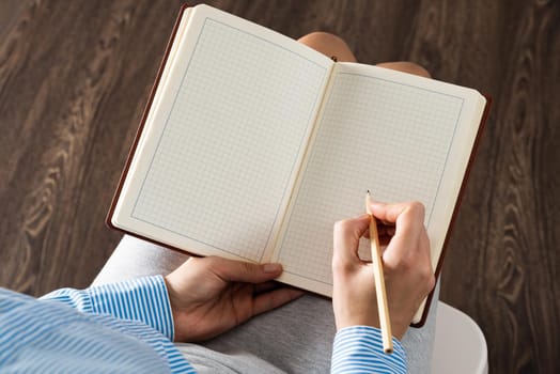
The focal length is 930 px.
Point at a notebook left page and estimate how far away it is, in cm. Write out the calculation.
Location: (222, 138)
Opposite edges: (182, 247), (263, 29)
Size in pixels = sqrt((263 - 182)^2 + (247 - 29)^2) = 233 px
Real size ≈ 20.9 cm
Depth = focal length * real size / size in pixels = 930 * 20.9 / 233 = 83.4 cm
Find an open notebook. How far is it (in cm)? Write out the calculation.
Location: (286, 146)
Opposite edges: (133, 150), (472, 146)
Size in pixels = sqrt((472 - 133)^2 + (150 - 146)^2) = 339 px
Real size ≈ 30.6 cm
Depth = focal length * real size / size in pixels = 930 * 30.6 / 339 = 83.9 cm
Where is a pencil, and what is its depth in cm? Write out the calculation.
Location: (378, 280)
Opposite edges: (368, 190), (389, 353)
Size in pixels = sqrt((389 - 368)^2 + (353 - 190)^2) = 164 px
Real size ≈ 12.5 cm
Depth = focal length * real size / size in pixels = 930 * 12.5 / 164 = 70.9 cm
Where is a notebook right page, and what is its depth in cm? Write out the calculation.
Location: (378, 159)
Opposite edges: (282, 279), (451, 84)
Size in pixels = sqrt((451 - 282)^2 + (279 - 84)^2) = 258 px
Real size ≈ 23.3 cm
Depth = focal length * real size / size in pixels = 930 * 23.3 / 258 = 84.0 cm
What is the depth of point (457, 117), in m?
0.830
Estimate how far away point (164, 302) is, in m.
0.810
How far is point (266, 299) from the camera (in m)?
0.852
